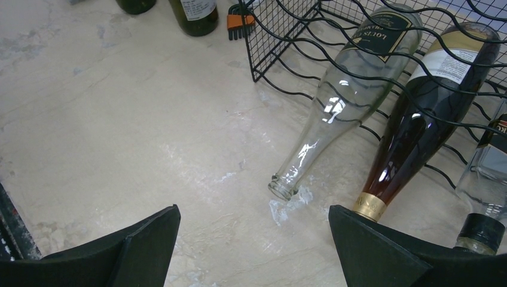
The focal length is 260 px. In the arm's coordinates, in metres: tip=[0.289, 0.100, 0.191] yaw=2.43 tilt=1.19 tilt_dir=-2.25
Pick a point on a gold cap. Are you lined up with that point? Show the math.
Gold cap: at (370, 206)
Going straight down, the gripper lands at: (266, 243)
Gap right in the picture ~ 0.111 m
Gap up in the picture ~ 0.029 m
Picture right, in the arm's axes = (cos(yaw), sin(yaw)) = (cos(2.43), sin(2.43)) = (-0.757, 0.653)
Picture up, in the arm's axes = (-sin(yaw), cos(yaw)) = (-0.653, -0.757)
Move = gap right * picture right + gap up * picture up = 0.111 * (-0.757, 0.653) + 0.029 * (-0.653, -0.757) = (-0.103, 0.051) m
Goal = tip + move = (0.289, 0.100) + (-0.103, 0.051) = (0.186, 0.151) m
Length of the move = sqrt((-0.103)**2 + 0.051**2) = 0.115 m
Lined up (within 0.02 m)? 0.115 >= 0.02, so no
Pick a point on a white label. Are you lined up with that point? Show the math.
White label: at (444, 67)
Going straight down, the gripper lands at: (266, 243)
Gap right in the picture ~ 0.215 m
Gap up in the picture ~ 0.180 m
Picture right, in the arm's axes = (cos(yaw), sin(yaw)) = (cos(2.43), sin(2.43)) = (-0.757, 0.653)
Picture up, in the arm's axes = (-sin(yaw), cos(yaw)) = (-0.653, -0.757)
Move = gap right * picture right + gap up * picture up = 0.215 * (-0.757, 0.653) + 0.180 * (-0.653, -0.757) = (-0.280, 0.004) m
Goal = tip + move = (0.289, 0.100) + (-0.280, 0.004) = (0.009, 0.104) m
Length of the move = sqrt((-0.280)**2 + 0.004**2) = 0.280 m
Lined up (within 0.02 m)? 0.280 >= 0.02, so no
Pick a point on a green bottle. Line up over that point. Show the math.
Green bottle: at (191, 21)
Going straight down, the gripper lands at: (266, 243)
Gap right in the picture ~ -0.115 m
Gap up in the picture ~ 0.340 m
Picture right, in the arm's axes = (cos(yaw), sin(yaw)) = (cos(2.43), sin(2.43)) = (-0.757, 0.653)
Picture up, in the arm's axes = (-sin(yaw), cos(yaw)) = (-0.653, -0.757)
Move = gap right * picture right + gap up * picture up = -0.115 * (-0.757, 0.653) + 0.340 * (-0.653, -0.757) = (-0.135, -0.332) m
Goal = tip + move = (0.289, 0.100) + (-0.135, -0.332) = (0.154, -0.232) m
Length of the move = sqrt((-0.135)**2 + (-0.332)**2) = 0.358 m
Lined up before the move (within 0.02 m)? 0.358 >= 0.02, so no
